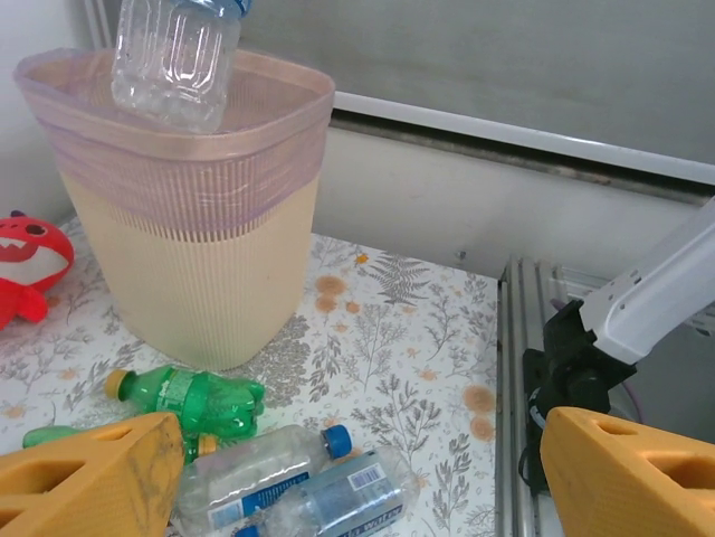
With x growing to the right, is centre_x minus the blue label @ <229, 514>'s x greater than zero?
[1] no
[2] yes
2
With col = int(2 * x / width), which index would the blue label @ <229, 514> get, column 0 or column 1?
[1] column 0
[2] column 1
1
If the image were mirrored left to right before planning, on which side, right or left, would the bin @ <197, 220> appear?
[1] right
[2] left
1
